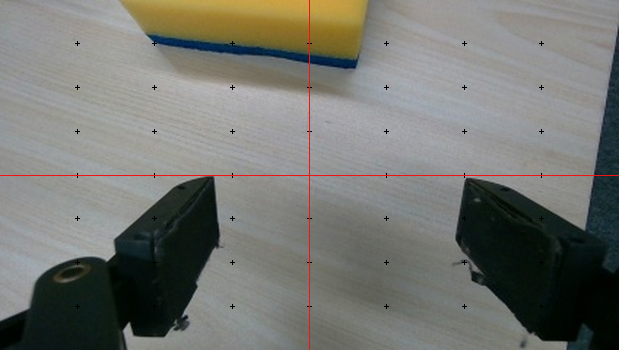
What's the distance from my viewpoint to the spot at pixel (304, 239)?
It's about 144 millimeters away.
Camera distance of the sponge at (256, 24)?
139 millimeters from the camera.
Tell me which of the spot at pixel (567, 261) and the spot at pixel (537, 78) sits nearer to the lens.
The spot at pixel (567, 261) is in front.
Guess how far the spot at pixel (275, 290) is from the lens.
I'd estimate 140 millimeters.
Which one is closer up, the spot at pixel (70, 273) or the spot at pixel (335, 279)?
The spot at pixel (70, 273), it seems.
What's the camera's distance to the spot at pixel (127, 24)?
About 176 millimeters from the camera.
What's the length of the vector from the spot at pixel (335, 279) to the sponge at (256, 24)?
Best guess: 118 millimeters.
